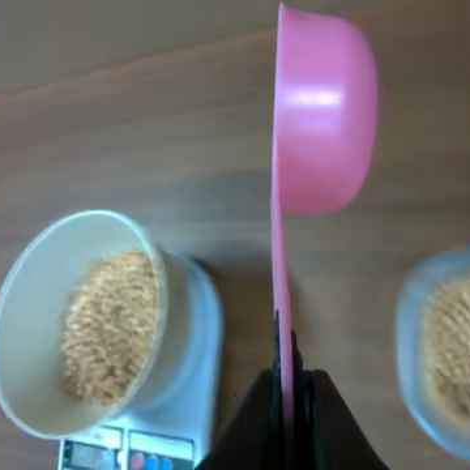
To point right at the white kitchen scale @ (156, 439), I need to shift 12 centimetres to the left and 23 centimetres down.
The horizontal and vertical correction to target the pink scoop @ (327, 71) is 1 centimetre to the right and 6 centimetres up.
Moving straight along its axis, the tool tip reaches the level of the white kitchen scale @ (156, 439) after 17 centimetres.
